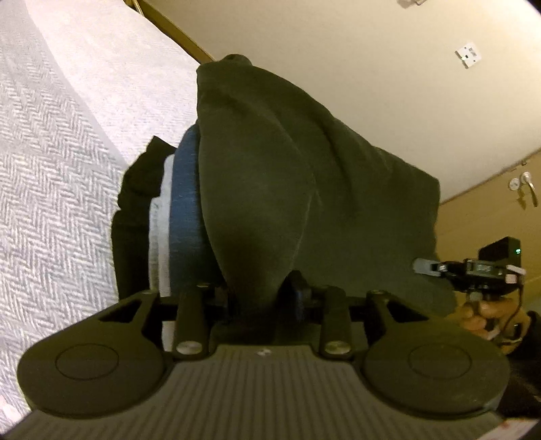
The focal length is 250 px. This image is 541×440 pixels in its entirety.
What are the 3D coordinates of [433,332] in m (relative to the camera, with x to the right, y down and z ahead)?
(0.051, 0.034, 0.061)

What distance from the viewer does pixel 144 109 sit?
279mm

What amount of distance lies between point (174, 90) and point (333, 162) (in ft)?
0.859

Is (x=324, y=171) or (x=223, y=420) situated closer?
(x=223, y=420)

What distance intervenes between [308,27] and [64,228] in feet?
3.982

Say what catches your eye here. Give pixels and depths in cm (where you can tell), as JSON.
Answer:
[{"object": "white herringbone cover", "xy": [58, 163], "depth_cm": 20.3}, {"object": "wooden door", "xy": [507, 210]}, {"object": "black garment", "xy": [133, 202], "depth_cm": 23.6}]

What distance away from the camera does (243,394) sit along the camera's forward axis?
0.046 metres

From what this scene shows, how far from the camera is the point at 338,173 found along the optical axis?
20.4cm

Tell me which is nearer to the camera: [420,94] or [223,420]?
[223,420]

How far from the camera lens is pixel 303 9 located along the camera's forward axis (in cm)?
84.1

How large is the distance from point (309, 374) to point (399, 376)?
2.3cm

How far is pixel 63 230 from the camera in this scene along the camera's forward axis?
0.632 feet

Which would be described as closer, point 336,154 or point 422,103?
point 336,154

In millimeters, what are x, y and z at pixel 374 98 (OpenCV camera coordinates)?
(488, -567, 978)

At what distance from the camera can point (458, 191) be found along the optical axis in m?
0.997

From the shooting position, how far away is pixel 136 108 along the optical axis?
10.74 inches

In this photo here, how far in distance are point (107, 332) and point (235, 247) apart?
0.262 feet

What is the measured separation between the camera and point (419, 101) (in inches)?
33.94
